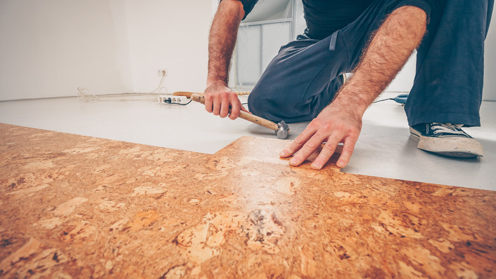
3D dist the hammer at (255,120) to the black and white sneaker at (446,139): 21 in.
